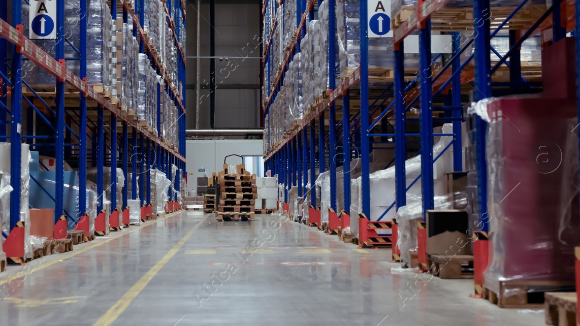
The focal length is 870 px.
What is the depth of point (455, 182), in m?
8.79
